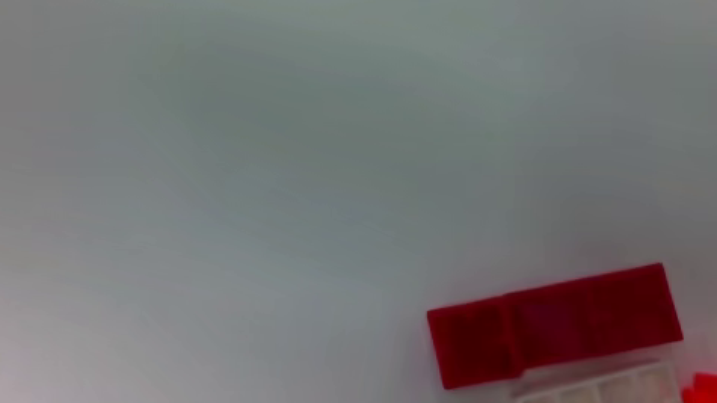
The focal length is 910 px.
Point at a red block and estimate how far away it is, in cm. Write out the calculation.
Pixel: (488, 340)
Opposite edges: (436, 351), (672, 300)
Apparent size = sqrt((672 - 436)^2 + (351 - 300)^2) = 241 px
True size: about 4.9 cm
Distance from the camera = focal length * true size / apparent size = 910 * 4.9 / 241 = 18.5 cm
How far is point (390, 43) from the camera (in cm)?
20.5
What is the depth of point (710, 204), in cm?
19.9
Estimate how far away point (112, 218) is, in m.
0.19
